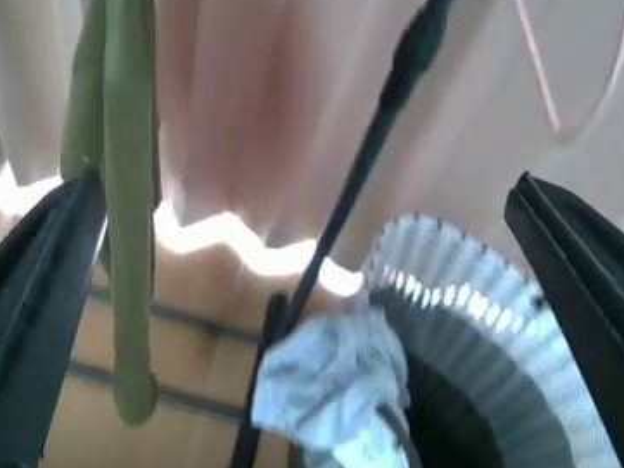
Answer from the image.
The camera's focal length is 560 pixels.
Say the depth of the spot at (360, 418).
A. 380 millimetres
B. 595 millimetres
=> B
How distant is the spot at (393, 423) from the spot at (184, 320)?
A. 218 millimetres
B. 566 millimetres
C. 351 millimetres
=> B
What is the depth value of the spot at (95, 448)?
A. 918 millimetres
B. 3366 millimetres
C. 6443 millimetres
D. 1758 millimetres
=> A
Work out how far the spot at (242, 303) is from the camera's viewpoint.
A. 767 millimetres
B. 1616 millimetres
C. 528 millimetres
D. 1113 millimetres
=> D
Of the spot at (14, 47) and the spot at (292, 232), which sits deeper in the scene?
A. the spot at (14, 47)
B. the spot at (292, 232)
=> B
